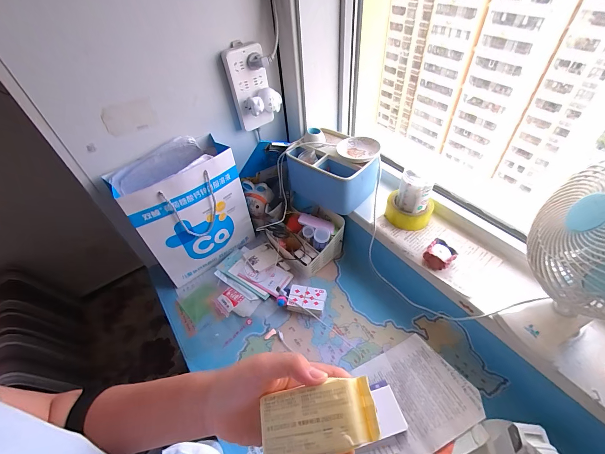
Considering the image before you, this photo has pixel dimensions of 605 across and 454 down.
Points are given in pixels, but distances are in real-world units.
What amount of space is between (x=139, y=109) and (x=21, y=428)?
0.559 meters

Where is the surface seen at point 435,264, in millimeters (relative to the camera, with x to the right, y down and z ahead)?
(271, 76, 587)

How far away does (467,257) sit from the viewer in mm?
608

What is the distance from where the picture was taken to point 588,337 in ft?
1.602

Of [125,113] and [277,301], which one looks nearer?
[125,113]

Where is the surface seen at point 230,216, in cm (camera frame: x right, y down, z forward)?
(-18.8, -2.6, 75.5)

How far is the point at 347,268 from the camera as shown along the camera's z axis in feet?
2.602

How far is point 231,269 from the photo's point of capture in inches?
30.42

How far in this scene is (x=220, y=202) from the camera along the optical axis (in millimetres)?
701

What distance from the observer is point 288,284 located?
0.746 meters

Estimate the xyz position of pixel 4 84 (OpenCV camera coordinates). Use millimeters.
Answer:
(-492, -236, 475)

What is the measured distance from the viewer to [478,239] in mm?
630

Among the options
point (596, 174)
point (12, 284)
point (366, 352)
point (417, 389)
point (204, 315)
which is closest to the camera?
point (596, 174)

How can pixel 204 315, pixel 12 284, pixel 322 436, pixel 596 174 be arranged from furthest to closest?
pixel 12 284 > pixel 204 315 > pixel 596 174 > pixel 322 436

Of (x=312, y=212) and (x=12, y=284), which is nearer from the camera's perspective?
(x=312, y=212)

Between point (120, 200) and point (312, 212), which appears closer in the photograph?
point (120, 200)

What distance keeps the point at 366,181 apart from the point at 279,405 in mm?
560

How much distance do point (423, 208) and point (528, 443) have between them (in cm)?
42.8

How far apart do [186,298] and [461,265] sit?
660 mm

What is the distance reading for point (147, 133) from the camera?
0.619 m

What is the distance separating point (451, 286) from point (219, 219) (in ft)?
1.793

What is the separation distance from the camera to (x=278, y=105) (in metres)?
0.699

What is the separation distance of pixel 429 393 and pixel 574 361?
0.773 ft
